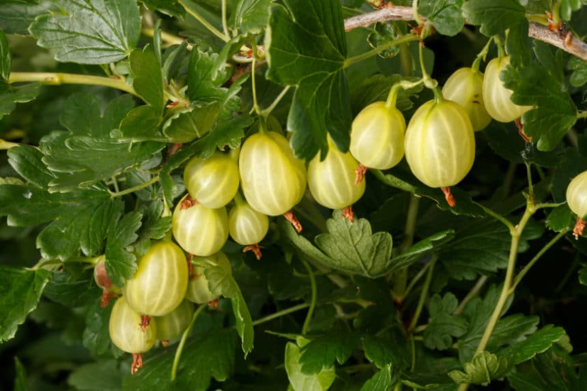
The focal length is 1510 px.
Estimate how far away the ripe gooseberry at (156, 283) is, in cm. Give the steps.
Edges: (161, 240), (161, 316)
Real size ≈ 2.1 cm
Apparent size = 316 − 240 = 76 px
Depth = focal length × real size ÷ apparent size = 1510 × 2.1 ÷ 76 = 41.7 cm
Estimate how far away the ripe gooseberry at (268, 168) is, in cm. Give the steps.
Edges: (272, 131), (272, 216)
Real size ≈ 2.3 cm
Apparent size = 216 − 131 = 85 px
Depth = focal length × real size ÷ apparent size = 1510 × 2.3 ÷ 85 = 40.9 cm
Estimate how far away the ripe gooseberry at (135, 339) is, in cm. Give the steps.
Edges: (122, 296), (135, 374)
Real size ≈ 2.3 cm
Apparent size = √((135 − 122)² + (374 − 296)²) = 79 px
Depth = focal length × real size ÷ apparent size = 1510 × 2.3 ÷ 79 = 44.0 cm
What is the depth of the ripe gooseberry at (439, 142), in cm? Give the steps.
Edges: (439, 97), (439, 188)
Real size ≈ 2.3 cm
Apparent size = 188 − 97 = 91 px
Depth = focal length × real size ÷ apparent size = 1510 × 2.3 ÷ 91 = 38.2 cm
